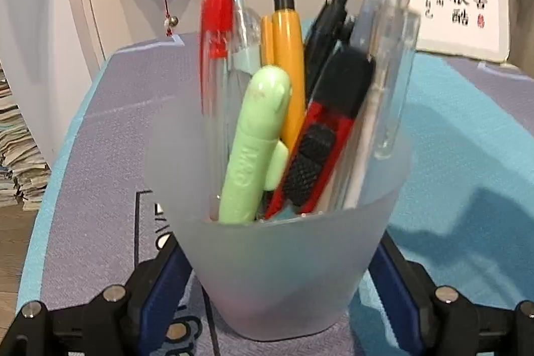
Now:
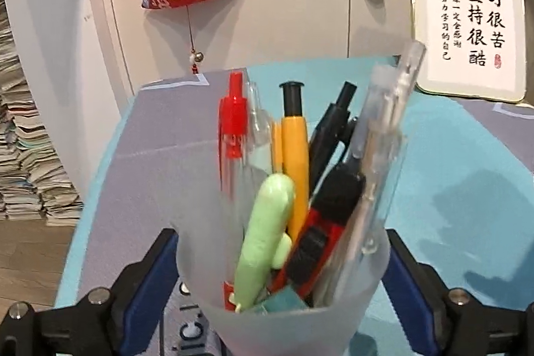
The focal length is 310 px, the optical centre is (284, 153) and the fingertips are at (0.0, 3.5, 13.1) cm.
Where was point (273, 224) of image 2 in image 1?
[267, 125]
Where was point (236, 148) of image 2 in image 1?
[220, 47]
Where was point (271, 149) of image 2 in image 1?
[260, 49]
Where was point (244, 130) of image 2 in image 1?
[230, 28]
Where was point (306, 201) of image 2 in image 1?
[303, 104]
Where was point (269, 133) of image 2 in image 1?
[257, 33]
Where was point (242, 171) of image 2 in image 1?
[226, 79]
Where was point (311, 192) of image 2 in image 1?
[309, 93]
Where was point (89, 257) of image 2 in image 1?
[58, 219]
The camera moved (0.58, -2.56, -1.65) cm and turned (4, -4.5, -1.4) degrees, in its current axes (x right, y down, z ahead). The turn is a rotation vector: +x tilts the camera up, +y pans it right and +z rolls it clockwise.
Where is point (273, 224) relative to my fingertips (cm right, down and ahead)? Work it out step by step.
In image 1: (267, 125)
Lens distortion: small
Corrected for the turn = (267, 125) rotated by (-4, 4.5, 1.4) degrees = (292, 147)
Disparity in y = 147 - 224 = -77 px
Pixels from centre = 147 - 153 = -6 px
Depth = (focal length · move down - pixels from centre · move ahead) / disparity = (310 · (-2.56) - (-6) · (-1.65)) / (-77) = (-793.6 - 9.9) / (-77) = -803.5 / (-77) = 10.4 cm
Right of the camera = (x - centre x) · depth / focal length = (273 - 284) · 10.4 / 310 = -0.4 cm
Down from the camera = (y - centre y) · depth / focal length = (224 - 153) · 10.4 / 310 = 2.4 cm
From the fingertips = (right, down, depth) - fingertips = (-0.4, 2.4, 10.4) - (0.0, 3.5, 13.1) = (-0.4, -1.1, -2.7) cm
Between the fingers? maybe
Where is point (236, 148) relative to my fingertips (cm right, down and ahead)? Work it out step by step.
In image 1: (220, 47)
Lens distortion: too large to triangulate
Depth ≈ 11.2 cm
Right of the camera = (x - centre x) · depth / focal length = (236 - 284) · 11.2 / 310 = -1.7 cm
Down from the camera = (y - centre y) · depth / focal length = (148 - 153) · 11.2 / 310 = -0.2 cm
From the fingertips = (right, down, depth) - fingertips = (-1.7, -0.2, 11.2) - (0.0, 3.5, 13.1) = (-1.7, -3.7, -1.9) cm
Between the fingers? no
